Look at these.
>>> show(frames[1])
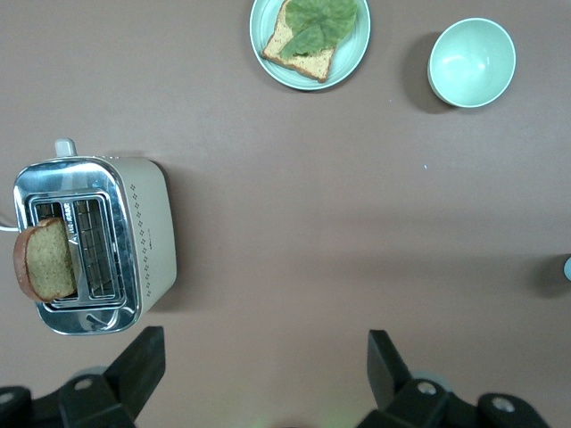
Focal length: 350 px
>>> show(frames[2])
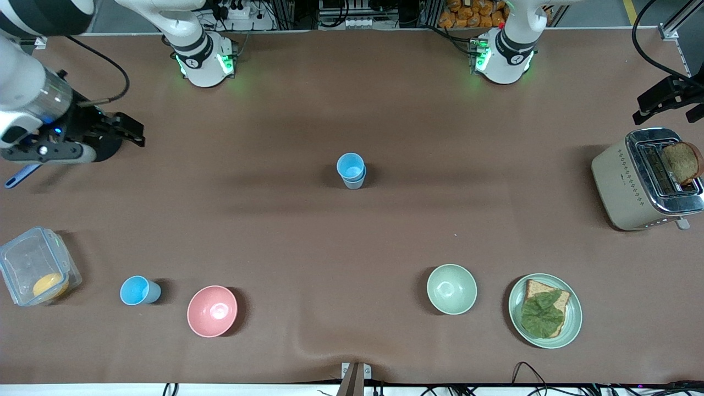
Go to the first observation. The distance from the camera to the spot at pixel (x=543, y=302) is 651 millimetres.
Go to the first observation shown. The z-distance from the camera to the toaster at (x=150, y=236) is 524 millimetres.
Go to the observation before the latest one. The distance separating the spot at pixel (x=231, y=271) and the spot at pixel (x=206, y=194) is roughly 151 millimetres.
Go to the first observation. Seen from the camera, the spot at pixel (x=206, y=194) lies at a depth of 630 millimetres.
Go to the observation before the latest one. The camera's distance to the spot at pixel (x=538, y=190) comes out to 619 millimetres.
